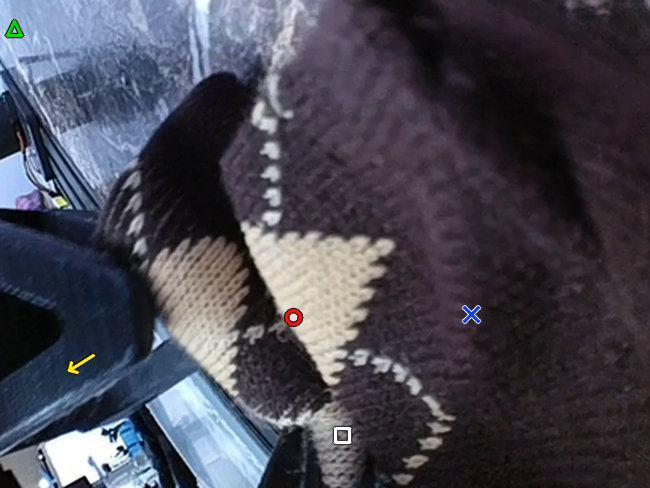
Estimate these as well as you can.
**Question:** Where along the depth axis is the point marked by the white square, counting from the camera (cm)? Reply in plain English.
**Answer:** Roughly 6.9 cm.

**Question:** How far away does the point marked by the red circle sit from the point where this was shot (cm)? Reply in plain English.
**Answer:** About 6.9 cm from the camera.

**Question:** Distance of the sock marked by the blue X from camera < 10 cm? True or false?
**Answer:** True.

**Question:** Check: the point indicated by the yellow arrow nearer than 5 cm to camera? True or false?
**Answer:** False.

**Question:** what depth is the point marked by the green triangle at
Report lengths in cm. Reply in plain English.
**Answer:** Somewhere near 33.2 cm.

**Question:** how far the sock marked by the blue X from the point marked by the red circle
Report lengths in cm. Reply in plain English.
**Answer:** Best guess: 2.5 cm.

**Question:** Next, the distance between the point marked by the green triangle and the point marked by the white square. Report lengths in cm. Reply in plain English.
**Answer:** It's about 41.0 cm.

